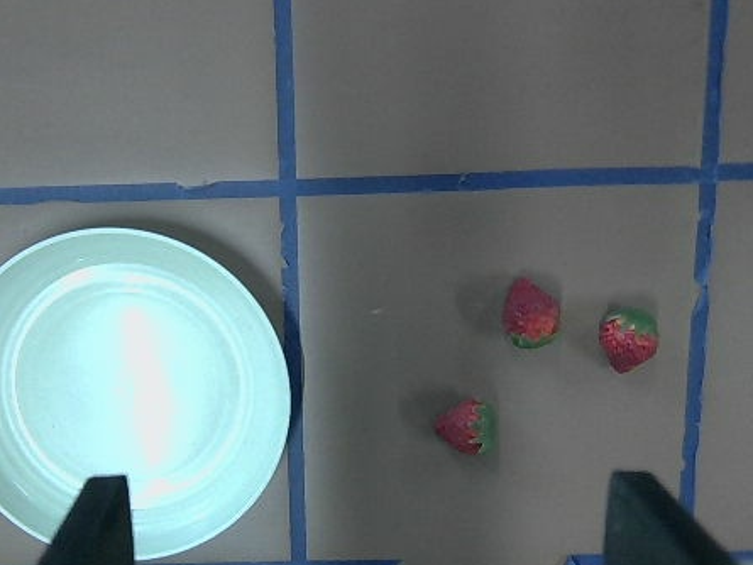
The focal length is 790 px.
the plate located at 114,352 ahead of fingertips along the gripper's axis - 29.6 cm
hand lateral shift for the plate located at 114,352 - Left: 13.3 cm
